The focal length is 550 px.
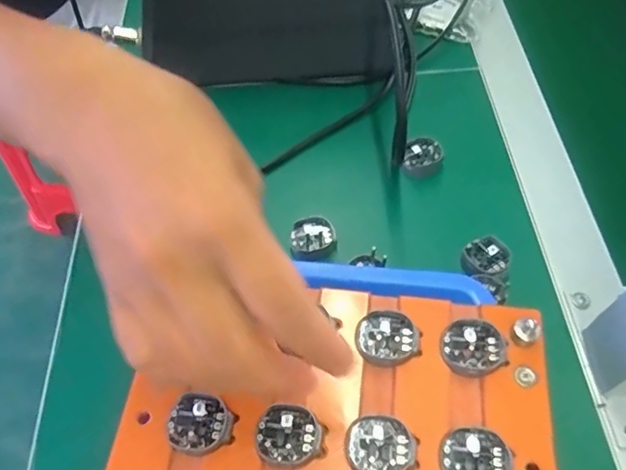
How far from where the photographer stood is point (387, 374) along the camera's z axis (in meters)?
0.256

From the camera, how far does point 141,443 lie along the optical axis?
0.240 metres

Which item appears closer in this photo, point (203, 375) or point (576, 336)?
point (203, 375)

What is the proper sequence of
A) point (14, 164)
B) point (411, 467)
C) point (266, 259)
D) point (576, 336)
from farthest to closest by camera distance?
point (14, 164)
point (576, 336)
point (411, 467)
point (266, 259)

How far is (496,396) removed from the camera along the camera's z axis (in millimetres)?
247

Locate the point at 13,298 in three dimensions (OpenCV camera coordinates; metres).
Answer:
(-0.660, 0.140, 1.201)

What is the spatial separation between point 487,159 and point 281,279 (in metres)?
0.300

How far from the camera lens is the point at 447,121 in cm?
43.4

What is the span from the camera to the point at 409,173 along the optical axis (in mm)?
372

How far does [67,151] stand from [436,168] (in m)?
0.245

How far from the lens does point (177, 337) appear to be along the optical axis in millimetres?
186

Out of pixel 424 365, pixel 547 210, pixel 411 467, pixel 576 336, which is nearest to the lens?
pixel 411 467

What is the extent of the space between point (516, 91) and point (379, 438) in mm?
307

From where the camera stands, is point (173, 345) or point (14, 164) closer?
point (173, 345)

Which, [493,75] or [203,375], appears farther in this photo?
[493,75]

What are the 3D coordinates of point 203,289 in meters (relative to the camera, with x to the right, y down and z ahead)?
(-0.035, 0.018, 0.176)

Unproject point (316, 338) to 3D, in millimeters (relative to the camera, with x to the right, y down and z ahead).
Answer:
(1, 35, 184)

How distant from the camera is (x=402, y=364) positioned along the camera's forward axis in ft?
0.844

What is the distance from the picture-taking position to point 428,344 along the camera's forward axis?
25.9cm

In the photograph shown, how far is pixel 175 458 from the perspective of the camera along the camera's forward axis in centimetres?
23.8

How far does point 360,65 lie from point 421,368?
10.06 inches

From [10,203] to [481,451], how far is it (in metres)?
1.368

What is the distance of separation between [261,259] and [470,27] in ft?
1.202
